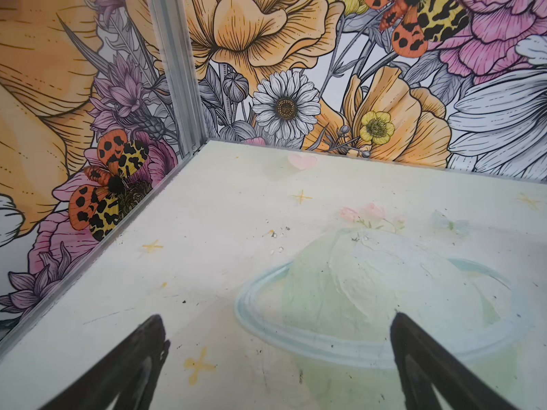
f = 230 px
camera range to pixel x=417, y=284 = 23.0 cm.
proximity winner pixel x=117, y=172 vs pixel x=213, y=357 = Pixel x=213, y=357.
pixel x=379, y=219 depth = 29.9 cm.
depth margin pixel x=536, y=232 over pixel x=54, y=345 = 8.4 cm.
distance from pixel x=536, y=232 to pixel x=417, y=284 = 19.6 cm.
